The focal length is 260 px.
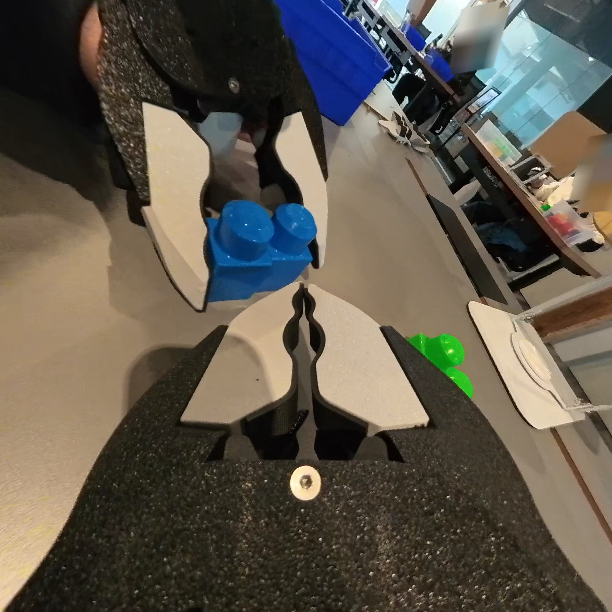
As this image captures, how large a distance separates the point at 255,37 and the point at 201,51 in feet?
0.10

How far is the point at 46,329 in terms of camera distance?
109mm

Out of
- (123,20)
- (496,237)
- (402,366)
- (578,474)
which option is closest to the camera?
(402,366)

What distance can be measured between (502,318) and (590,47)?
534.4 cm

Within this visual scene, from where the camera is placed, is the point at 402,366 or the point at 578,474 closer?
the point at 402,366

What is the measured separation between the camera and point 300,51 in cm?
34.9

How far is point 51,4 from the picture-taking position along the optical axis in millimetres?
123

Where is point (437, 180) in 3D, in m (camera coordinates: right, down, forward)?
(0.333, -0.318, 0.652)

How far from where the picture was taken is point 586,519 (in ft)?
0.85

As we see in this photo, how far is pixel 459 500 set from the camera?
0.05 m

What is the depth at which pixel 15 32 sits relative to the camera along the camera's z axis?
0.13 metres

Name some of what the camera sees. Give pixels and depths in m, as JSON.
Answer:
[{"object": "blue block", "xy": [251, 265], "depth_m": 0.137}, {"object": "blue bin", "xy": [331, 59], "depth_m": 0.359}]

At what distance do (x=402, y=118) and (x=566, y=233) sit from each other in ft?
4.50

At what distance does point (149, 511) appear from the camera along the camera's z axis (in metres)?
0.04

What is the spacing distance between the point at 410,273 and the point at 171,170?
278mm

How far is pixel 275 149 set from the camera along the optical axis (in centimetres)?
14.2

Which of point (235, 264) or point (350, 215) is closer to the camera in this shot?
point (235, 264)

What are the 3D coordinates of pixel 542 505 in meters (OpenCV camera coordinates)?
(0.214, 0.181, 0.232)
